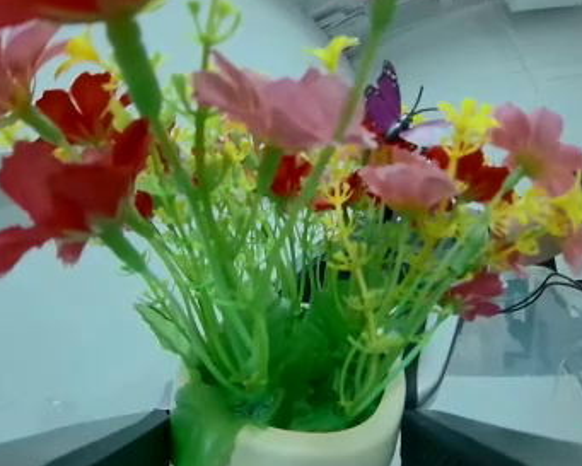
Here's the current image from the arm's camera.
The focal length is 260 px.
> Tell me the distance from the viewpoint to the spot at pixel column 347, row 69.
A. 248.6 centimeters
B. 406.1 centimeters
A
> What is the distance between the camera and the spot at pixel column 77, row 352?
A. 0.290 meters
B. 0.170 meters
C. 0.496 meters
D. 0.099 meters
C
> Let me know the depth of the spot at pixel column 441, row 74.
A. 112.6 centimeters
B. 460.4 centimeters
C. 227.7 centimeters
C
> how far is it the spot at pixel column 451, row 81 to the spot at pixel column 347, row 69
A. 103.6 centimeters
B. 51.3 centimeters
A
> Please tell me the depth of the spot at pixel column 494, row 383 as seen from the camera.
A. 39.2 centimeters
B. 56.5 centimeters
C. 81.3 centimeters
A
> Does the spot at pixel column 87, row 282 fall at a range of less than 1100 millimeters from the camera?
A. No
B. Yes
B
